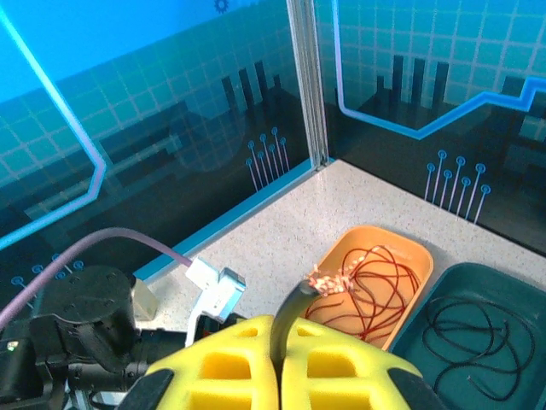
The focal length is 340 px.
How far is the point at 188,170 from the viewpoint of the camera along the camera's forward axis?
0.72m

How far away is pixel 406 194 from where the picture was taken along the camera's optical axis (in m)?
0.76

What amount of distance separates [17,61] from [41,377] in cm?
43.7

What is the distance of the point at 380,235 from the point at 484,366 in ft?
0.82

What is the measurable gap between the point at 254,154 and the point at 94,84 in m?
0.38

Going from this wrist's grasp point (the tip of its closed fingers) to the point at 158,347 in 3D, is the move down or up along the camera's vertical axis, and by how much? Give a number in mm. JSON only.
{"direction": "down", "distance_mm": 92}

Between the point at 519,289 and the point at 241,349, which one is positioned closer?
the point at 241,349

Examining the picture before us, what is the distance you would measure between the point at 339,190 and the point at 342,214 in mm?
86

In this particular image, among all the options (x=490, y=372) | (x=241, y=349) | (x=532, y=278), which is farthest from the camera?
(x=532, y=278)

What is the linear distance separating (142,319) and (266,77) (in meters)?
0.56

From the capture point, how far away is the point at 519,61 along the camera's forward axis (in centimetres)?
46.5

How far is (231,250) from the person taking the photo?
73.3 cm

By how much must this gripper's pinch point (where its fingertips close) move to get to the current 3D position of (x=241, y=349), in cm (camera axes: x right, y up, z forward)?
(-0.8, 0.4, -2.2)

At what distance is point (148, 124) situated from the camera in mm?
623

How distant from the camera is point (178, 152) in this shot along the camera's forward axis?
68.9 centimetres

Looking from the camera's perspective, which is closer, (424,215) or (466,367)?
(466,367)

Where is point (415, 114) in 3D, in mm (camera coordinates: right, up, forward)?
(273, 183, 644)

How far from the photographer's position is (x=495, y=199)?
0.60 meters

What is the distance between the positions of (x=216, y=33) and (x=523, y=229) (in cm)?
66.6

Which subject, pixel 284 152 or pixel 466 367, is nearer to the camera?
pixel 466 367

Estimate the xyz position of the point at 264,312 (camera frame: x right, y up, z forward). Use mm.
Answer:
(-19, -188, 605)

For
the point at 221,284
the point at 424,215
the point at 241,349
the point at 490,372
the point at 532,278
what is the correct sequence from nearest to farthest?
the point at 241,349 → the point at 221,284 → the point at 490,372 → the point at 532,278 → the point at 424,215

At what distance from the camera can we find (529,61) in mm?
457

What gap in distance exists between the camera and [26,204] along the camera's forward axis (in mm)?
556

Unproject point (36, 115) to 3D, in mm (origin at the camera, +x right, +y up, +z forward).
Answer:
(-368, 143, 510)

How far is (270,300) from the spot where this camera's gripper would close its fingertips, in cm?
54.6

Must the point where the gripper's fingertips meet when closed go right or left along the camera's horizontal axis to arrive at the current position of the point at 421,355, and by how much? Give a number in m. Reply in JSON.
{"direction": "right", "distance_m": 0.219}
